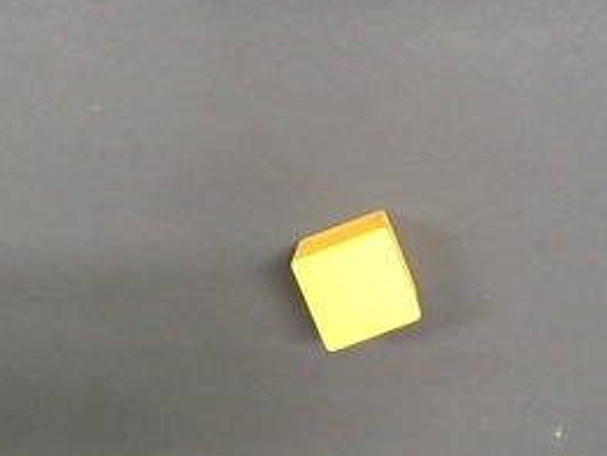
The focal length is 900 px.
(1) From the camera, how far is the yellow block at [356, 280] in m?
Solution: Around 0.437 meters.
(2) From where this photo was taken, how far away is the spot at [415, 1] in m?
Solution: Around 0.459 meters.
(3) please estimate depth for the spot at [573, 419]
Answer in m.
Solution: Around 0.500 meters.
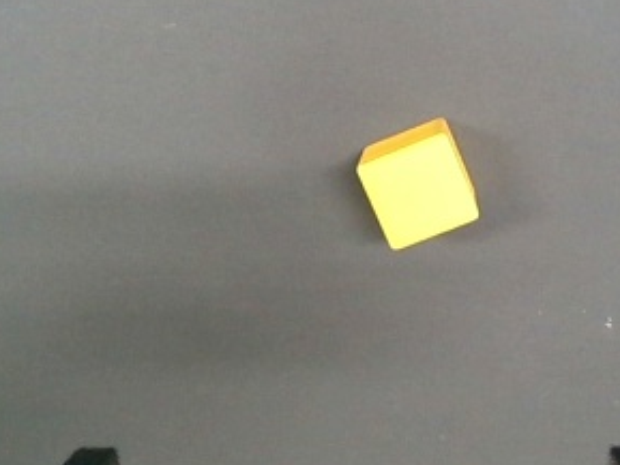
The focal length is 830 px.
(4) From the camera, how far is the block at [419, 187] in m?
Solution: Around 0.427 meters.
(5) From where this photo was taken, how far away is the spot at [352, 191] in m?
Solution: Around 0.486 meters.
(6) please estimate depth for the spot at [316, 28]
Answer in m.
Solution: Around 0.460 meters.
